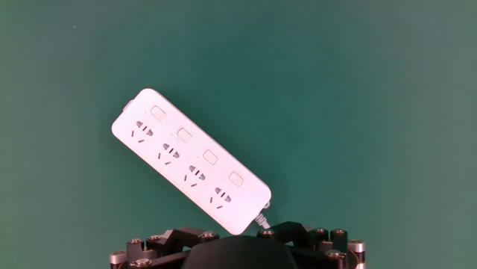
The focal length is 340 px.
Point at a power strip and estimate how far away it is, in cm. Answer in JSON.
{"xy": [153, 128], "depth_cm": 42.0}
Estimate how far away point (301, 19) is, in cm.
44.5
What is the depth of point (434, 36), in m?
0.450
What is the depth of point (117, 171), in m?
0.444
